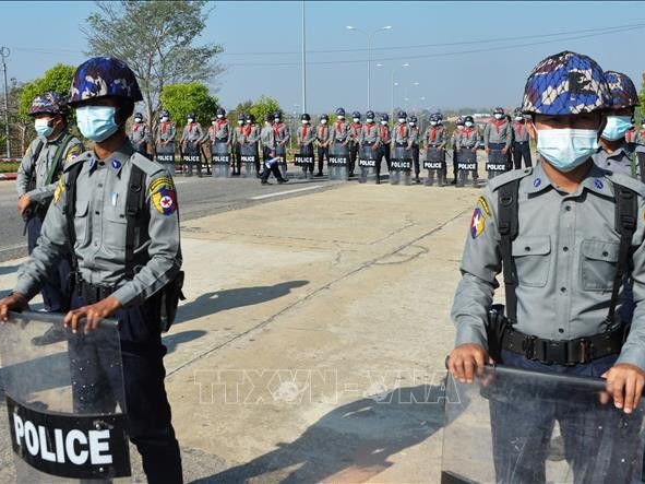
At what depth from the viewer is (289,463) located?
11.1 ft

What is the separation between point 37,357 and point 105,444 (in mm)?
364

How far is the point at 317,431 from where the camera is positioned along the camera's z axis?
3.73 metres

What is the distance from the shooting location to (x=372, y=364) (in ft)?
15.4

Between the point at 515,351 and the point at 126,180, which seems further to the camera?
the point at 126,180

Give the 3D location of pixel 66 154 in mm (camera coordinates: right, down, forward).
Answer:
(-1844, -628, 5026)

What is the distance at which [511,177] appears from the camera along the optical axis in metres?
2.27

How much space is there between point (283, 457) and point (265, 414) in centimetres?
50

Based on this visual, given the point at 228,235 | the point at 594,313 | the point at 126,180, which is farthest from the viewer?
the point at 228,235

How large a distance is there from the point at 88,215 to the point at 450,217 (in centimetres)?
926

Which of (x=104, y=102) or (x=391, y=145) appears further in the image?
(x=391, y=145)

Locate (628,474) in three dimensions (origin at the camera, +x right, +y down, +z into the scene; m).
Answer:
(0.81, 0.61, 1.83)

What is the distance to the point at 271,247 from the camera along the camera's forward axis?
881cm

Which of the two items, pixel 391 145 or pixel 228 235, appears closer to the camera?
pixel 228 235

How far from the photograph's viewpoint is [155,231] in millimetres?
2634

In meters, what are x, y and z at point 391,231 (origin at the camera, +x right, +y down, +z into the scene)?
(1.00, -0.16, 10.11)

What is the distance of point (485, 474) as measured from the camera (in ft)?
6.41

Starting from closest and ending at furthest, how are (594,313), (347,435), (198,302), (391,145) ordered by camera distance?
(594,313)
(347,435)
(198,302)
(391,145)

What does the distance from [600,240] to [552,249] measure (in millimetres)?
142

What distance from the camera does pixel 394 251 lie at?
856 cm

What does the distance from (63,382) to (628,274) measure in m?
1.84

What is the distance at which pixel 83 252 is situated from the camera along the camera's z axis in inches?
108

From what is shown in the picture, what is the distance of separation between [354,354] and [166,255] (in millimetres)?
2522
